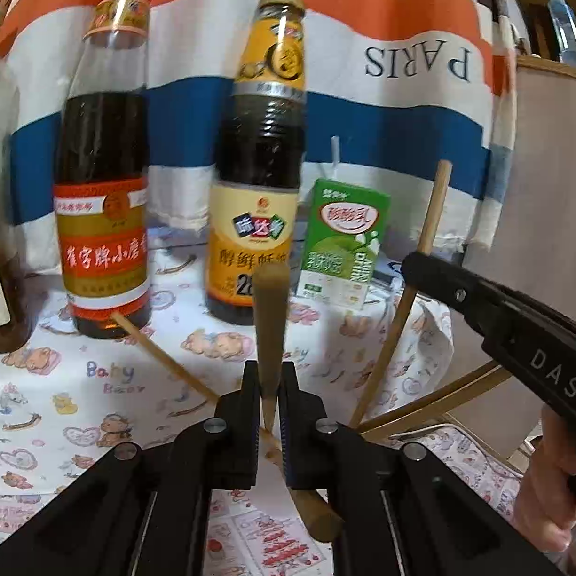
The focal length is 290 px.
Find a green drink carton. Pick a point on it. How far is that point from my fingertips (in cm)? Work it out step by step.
Where the fingertips would meet: pixel (264, 370), depth ≈ 13.1 cm
Green drink carton: pixel (342, 244), depth ≈ 23.6 cm
Ahead = object depth - fingertip depth = 23.6 - 13.1 = 10.5 cm
Right of the fingertips ≈ 6.6 cm
Down from the fingertips ≈ -7.7 cm
Total distance = √(ahead² + right² + down²) = √(10.5² + 6.6² + (-7.7)²) = 14.6 cm
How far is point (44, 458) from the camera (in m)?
0.147
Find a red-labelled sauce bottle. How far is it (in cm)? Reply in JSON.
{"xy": [105, 244], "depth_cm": 14.3}
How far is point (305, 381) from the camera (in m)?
0.241
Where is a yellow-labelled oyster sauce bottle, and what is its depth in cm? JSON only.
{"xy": [253, 225], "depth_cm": 17.5}
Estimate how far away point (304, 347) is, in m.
0.222
